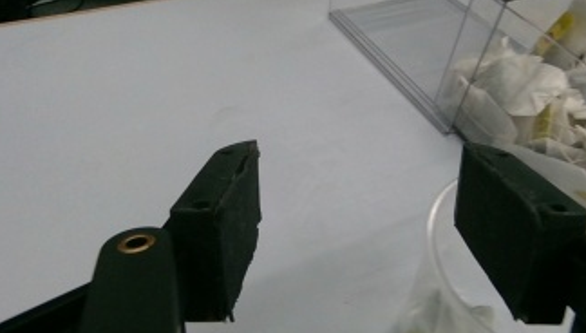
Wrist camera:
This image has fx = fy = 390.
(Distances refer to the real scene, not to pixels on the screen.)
The segment joining pixel (42, 228) and pixel (382, 198) has a length of 20cm.
Seen from the camera, pixel (382, 198) lies at a depth of 25cm.
From the lens, pixel (167, 109) is about 30cm away.
As the crow flies, pixel (167, 109) to pixel (181, 28) is 11cm.
Depth comparison of pixel (181, 28) and pixel (4, 183): the farther is pixel (181, 28).
The distance between the lens and pixel (85, 199) is 25cm.
The distance from the camera to pixel (563, 44) is 26cm.
Looking through the camera, pixel (42, 228) is about 24cm away.
